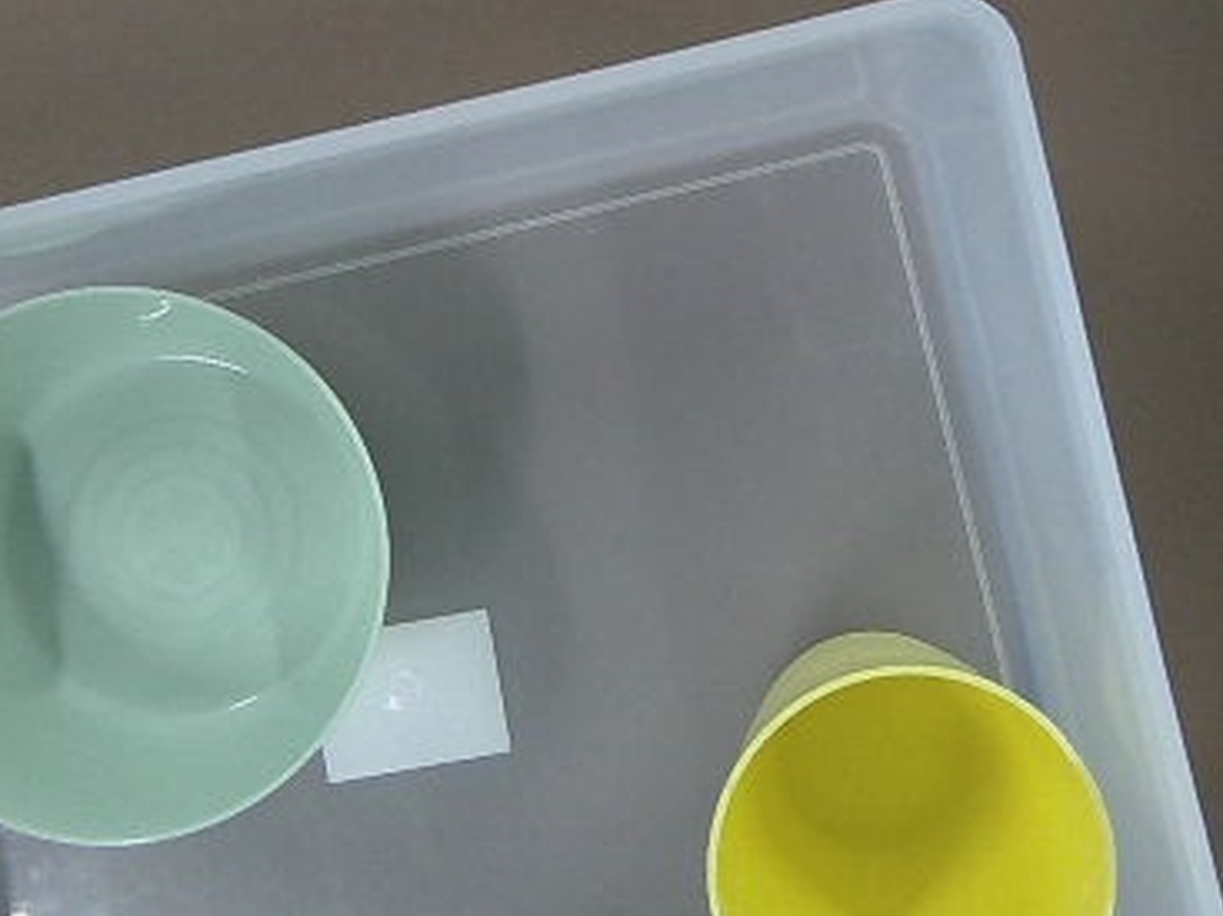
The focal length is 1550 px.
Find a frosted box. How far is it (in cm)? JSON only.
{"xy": [1048, 301], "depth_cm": 28.4}
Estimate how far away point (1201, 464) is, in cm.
37.8
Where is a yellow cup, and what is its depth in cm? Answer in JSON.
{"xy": [914, 874], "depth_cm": 34.9}
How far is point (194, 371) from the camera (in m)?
0.378
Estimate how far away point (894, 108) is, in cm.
37.4
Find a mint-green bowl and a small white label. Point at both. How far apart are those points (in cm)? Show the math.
Mint-green bowl: at (111, 561), depth ~ 37.5 cm
Small white label: at (418, 701), depth ~ 37.6 cm
Gap in the image plane ~ 8.2 cm
Depth gap = 37.6 - 37.5 = 0.1 cm
Distance = sqrt(gap in the image plane**2 + depth gap**2) = sqrt(8.2**2 + 0.1**2) = 8.2 cm
